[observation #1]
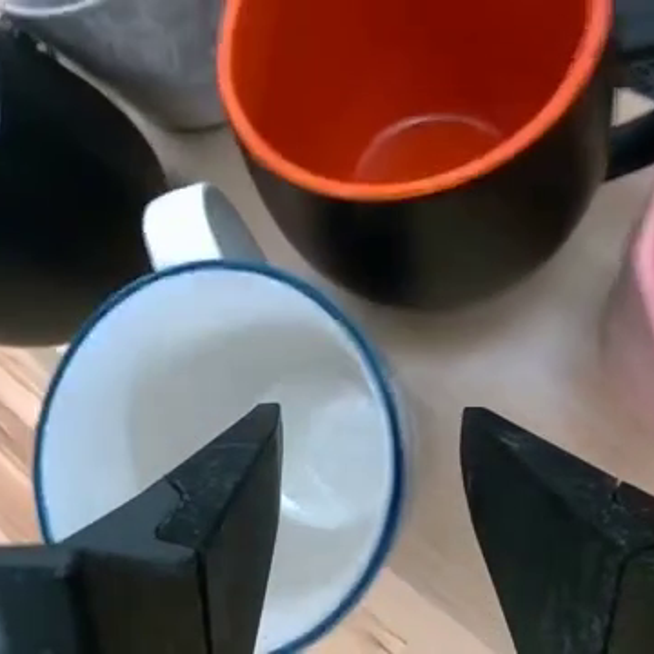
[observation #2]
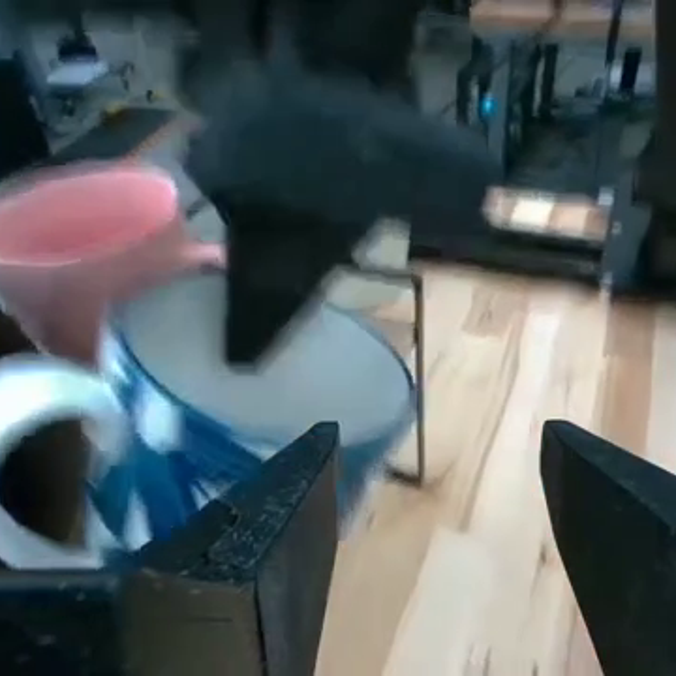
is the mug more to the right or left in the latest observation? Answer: Left.
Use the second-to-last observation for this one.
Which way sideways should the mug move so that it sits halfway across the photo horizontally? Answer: Right.
